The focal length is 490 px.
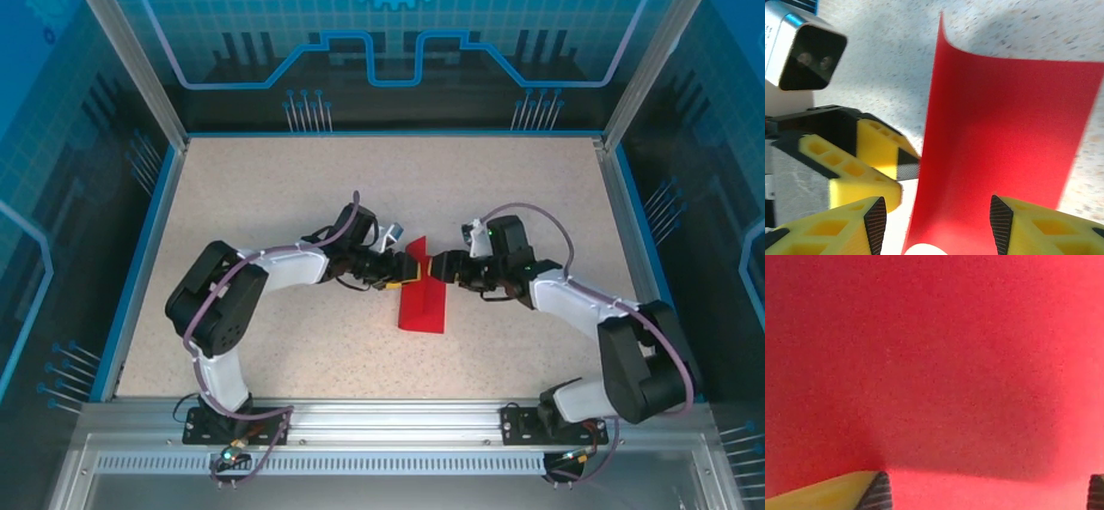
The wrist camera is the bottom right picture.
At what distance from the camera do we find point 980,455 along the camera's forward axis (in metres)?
0.10

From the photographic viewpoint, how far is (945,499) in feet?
0.34

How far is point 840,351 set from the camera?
9.1cm

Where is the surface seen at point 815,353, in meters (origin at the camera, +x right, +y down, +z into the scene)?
(-0.022, -0.006, 0.092)

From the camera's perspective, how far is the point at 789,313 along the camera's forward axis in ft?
0.29

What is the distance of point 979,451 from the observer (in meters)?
0.10

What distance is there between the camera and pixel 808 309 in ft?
0.29

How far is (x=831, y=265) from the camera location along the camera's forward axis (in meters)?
0.08

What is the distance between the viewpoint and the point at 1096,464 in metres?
0.09

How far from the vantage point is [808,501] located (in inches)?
3.16

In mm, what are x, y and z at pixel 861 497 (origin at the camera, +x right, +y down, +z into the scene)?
(-11, 18, 81)
